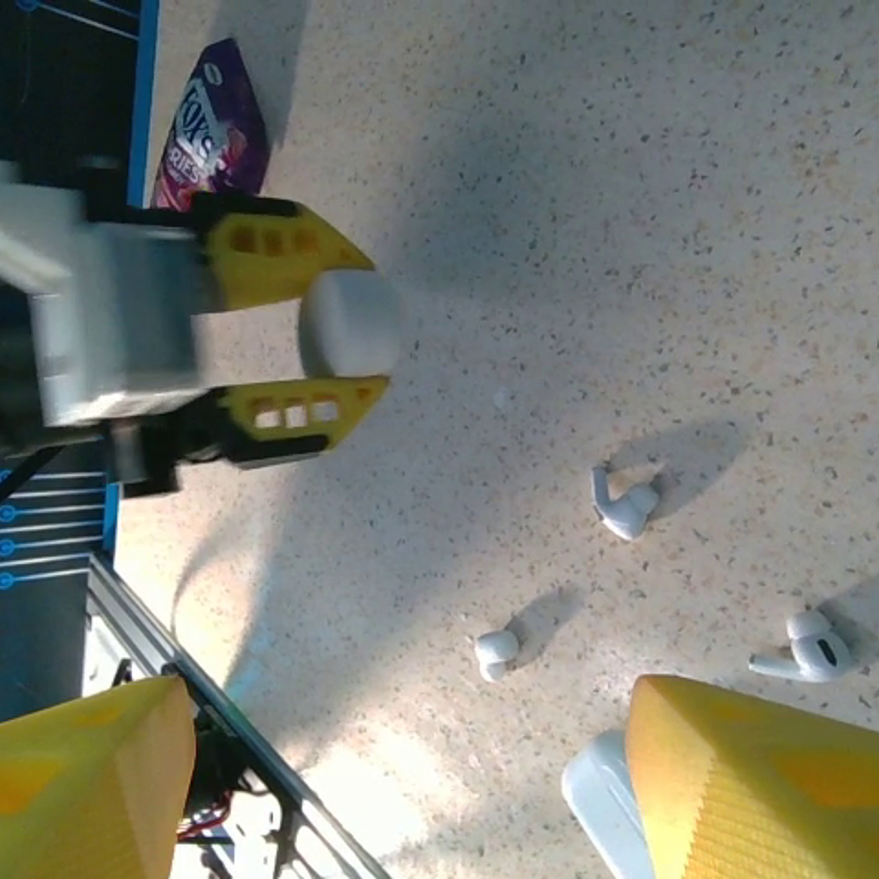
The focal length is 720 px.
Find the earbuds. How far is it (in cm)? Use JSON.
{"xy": [625, 499], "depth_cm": 27.5}
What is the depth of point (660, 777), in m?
0.082
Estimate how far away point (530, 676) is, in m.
0.327
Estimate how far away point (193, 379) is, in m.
0.172
